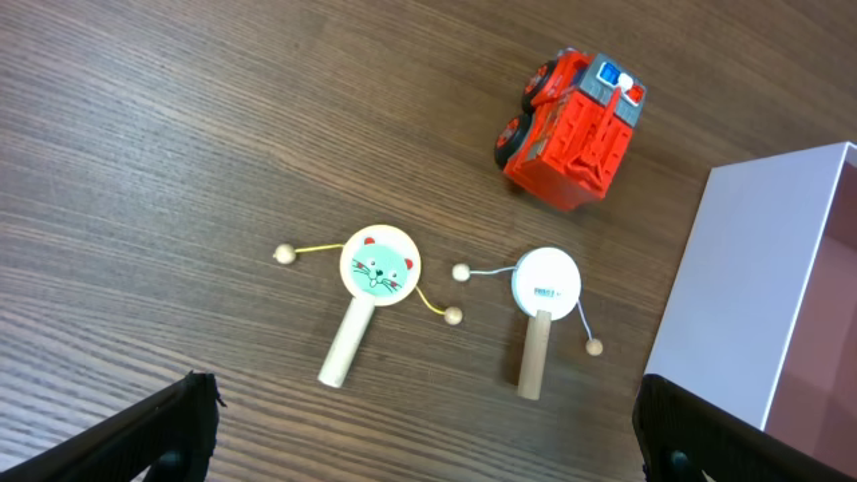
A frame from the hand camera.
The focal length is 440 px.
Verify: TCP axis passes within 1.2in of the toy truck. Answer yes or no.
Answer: No.
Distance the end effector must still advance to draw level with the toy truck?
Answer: About 6.4in.
